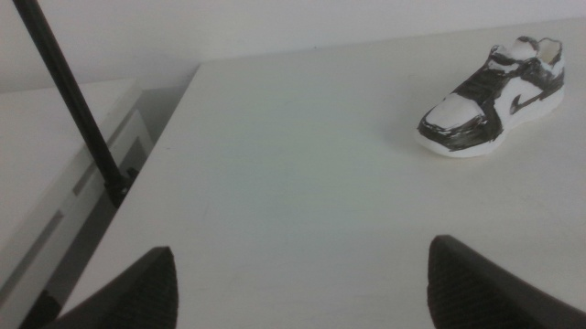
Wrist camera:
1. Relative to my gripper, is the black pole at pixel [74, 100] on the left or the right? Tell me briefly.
I'd say left.
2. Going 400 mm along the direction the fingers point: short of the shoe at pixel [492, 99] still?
nope
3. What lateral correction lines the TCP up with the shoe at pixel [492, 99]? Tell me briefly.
163 mm right to line up with the shoe at pixel [492, 99].
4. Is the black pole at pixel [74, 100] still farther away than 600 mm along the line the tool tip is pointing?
nope
